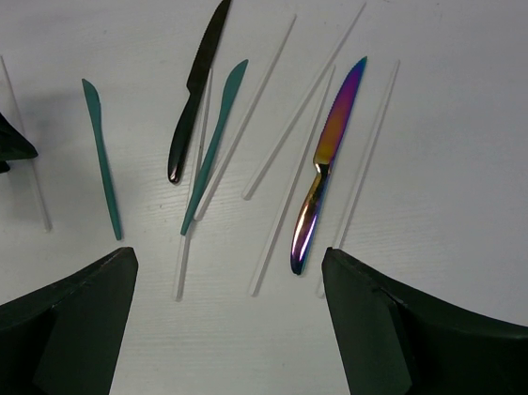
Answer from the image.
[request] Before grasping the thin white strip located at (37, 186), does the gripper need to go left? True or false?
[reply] true
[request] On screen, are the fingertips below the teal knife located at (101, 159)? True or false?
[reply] true
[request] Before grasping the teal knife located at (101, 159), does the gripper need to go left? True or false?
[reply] true
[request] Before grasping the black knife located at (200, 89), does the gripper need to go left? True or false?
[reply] true
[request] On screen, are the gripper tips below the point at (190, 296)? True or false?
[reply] false
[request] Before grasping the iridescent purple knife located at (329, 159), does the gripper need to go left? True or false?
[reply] false
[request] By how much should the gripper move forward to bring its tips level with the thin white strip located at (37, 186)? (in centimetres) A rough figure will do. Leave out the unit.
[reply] 18
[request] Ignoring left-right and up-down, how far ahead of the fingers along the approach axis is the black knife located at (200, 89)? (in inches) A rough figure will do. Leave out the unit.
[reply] 10
